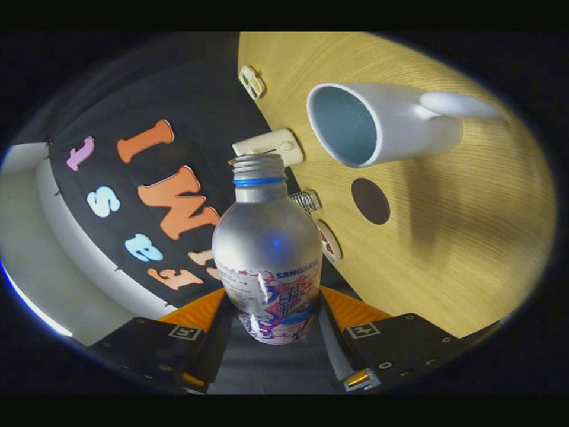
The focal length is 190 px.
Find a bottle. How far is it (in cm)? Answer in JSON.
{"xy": [267, 241], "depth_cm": 8.8}
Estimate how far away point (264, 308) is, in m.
0.10
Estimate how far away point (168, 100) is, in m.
0.56
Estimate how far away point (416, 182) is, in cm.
14.6
